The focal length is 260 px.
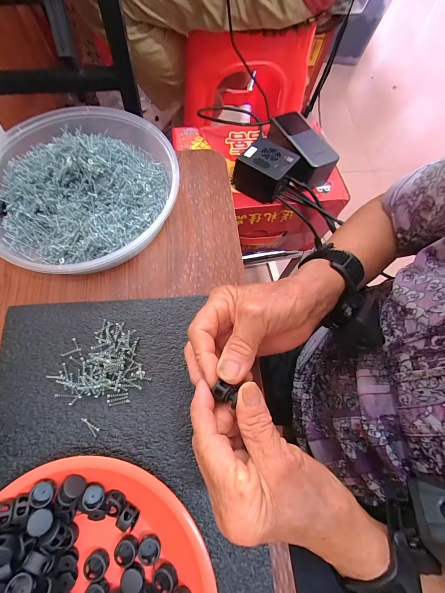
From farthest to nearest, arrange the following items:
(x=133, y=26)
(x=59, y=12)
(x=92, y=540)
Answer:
(x=133, y=26), (x=59, y=12), (x=92, y=540)

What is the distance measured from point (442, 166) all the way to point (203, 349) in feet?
0.863

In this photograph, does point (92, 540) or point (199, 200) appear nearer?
point (92, 540)

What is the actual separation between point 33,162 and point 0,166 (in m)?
0.080

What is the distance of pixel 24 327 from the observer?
248mm

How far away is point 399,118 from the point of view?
151.9 centimetres

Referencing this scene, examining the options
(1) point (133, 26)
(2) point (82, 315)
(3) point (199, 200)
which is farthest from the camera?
(1) point (133, 26)

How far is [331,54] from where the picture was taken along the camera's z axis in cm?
112.3

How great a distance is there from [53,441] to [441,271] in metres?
0.370

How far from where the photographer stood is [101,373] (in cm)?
23.3

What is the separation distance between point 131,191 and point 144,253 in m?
0.079

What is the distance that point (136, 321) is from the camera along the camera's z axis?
0.869ft

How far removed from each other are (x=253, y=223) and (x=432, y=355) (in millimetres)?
333

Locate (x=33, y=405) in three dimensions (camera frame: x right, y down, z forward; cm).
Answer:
(-18.2, 10.5, 22.1)

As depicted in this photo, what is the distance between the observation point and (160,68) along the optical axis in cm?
64.7

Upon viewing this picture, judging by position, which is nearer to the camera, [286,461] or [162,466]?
[286,461]

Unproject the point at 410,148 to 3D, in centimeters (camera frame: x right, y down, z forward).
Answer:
(95.8, -75.8, 154.9)

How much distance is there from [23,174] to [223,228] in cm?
24.1

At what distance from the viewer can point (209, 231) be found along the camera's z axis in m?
0.338

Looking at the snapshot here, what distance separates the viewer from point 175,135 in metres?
0.493

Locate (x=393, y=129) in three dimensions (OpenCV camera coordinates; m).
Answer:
(0.863, -0.848, 1.530)

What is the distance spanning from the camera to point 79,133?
347 millimetres

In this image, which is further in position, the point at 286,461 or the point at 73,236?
the point at 73,236
